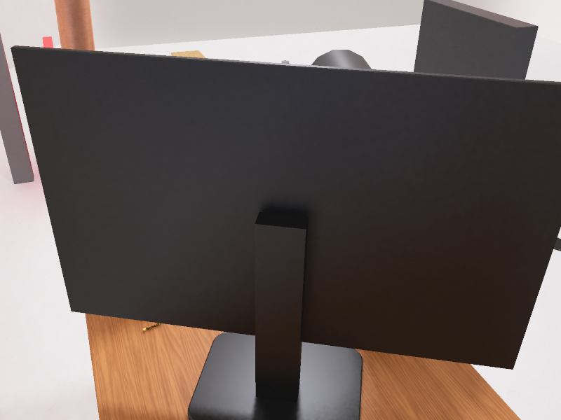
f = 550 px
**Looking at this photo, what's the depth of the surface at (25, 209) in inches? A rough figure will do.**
103 in, roughly.

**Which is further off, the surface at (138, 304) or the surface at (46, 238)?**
I'd go with the surface at (46, 238).

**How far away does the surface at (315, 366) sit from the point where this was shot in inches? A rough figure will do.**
It's 30 in away.

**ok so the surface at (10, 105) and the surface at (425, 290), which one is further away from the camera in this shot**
The surface at (10, 105) is further away.

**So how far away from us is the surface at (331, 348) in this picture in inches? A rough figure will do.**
I'd say 32 in.

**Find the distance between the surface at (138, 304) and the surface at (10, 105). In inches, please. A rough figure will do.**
approx 91 in

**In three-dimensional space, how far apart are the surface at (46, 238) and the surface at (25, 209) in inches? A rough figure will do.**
approx 12 in

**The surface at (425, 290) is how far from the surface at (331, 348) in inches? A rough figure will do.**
They're about 9 in apart.

